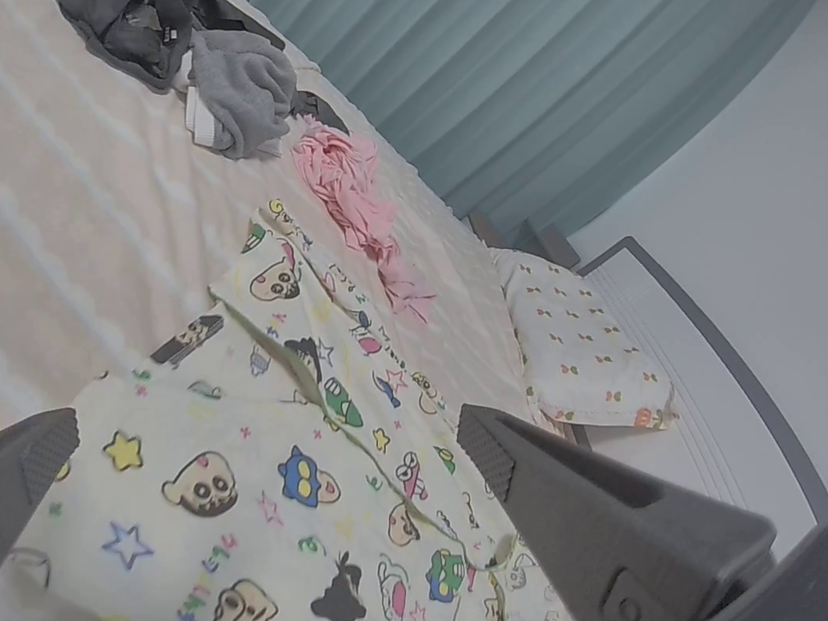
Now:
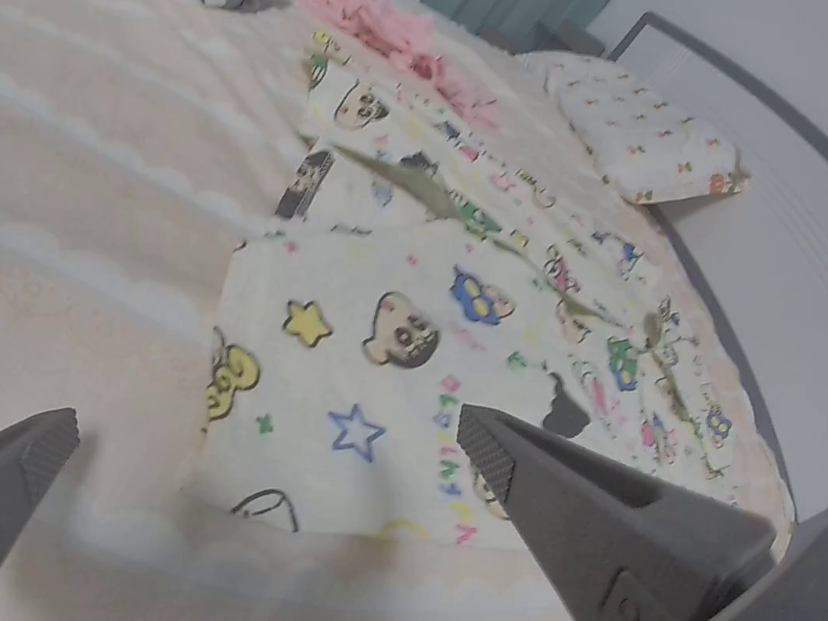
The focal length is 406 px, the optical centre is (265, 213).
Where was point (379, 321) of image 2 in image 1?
[187, 471]
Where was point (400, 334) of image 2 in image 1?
[199, 488]
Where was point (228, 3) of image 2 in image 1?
[214, 146]
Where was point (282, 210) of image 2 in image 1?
[159, 354]
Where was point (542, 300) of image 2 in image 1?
[376, 498]
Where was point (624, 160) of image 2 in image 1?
[553, 376]
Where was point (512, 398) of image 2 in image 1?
[286, 572]
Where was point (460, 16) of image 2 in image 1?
[453, 197]
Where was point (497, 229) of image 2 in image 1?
[358, 424]
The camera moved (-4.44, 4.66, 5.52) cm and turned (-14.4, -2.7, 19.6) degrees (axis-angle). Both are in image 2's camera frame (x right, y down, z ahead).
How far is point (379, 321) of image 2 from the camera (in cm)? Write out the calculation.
Same point in image 1: (187, 471)
Lens distortion: too large to triangulate
Depth by eye ≈ 18.2 cm
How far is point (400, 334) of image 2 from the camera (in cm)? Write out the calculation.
Same point in image 1: (199, 488)
Lens distortion: too large to triangulate
Depth by eye ≈ 18.2 cm
